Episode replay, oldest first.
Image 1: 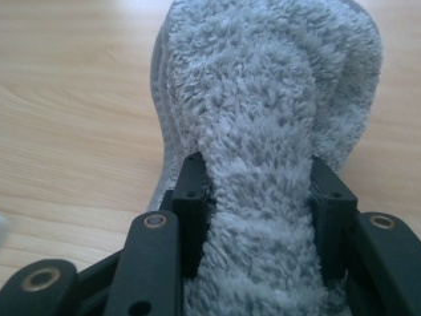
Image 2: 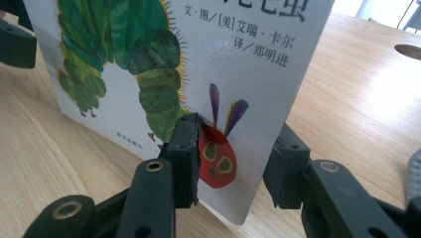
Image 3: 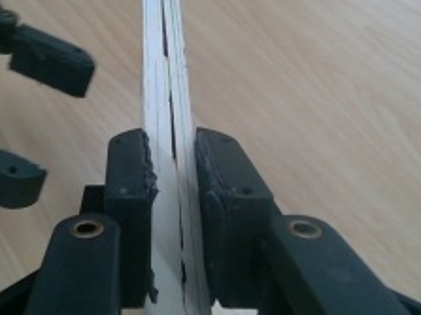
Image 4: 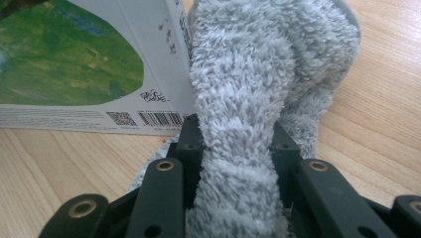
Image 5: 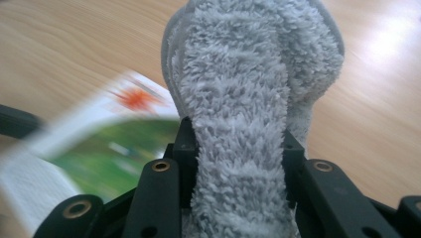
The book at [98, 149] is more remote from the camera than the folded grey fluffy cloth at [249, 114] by 0.075 metres.
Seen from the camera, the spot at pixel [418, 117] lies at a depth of 0.182 metres.
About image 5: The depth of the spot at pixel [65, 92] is 0.203 metres.
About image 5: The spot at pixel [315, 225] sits 0.060 metres from the camera.
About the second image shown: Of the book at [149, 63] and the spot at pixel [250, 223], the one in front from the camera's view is the book at [149, 63].
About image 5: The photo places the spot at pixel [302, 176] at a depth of 0.070 metres.
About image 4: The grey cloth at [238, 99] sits 0.072 metres from the camera.
